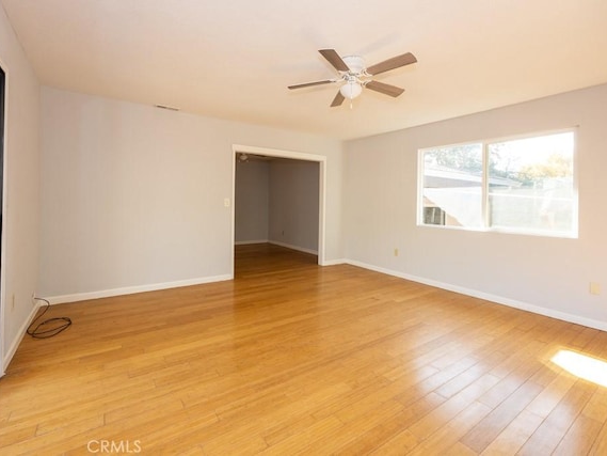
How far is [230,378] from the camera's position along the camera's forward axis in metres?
2.11

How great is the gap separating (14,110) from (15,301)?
153 cm

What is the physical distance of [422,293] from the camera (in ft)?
14.1

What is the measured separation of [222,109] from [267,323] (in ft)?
9.30

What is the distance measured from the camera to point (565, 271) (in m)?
3.43

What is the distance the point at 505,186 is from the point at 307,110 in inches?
108

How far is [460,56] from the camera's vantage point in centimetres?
258

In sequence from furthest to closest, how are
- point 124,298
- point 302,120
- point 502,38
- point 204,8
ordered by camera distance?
point 302,120, point 124,298, point 502,38, point 204,8

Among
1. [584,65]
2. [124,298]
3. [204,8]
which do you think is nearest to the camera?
[204,8]

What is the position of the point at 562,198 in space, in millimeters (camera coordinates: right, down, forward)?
(2911, -336, 3501)

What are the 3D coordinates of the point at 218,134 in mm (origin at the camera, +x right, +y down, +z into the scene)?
(-1300, -1422, 4507)

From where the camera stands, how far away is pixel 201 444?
152 cm

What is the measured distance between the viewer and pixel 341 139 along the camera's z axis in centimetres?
596

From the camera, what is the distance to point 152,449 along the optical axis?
1.47 m

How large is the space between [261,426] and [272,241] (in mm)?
7183

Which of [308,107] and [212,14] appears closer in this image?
[212,14]

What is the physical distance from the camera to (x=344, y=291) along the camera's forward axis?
169 inches

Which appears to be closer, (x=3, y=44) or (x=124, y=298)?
(x=3, y=44)

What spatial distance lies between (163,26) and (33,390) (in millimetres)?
2631

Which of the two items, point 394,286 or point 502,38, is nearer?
point 502,38

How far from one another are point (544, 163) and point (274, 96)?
3.26 metres

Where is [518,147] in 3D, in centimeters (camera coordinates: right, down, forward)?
(267, -99, 384)

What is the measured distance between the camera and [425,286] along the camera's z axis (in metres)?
4.64
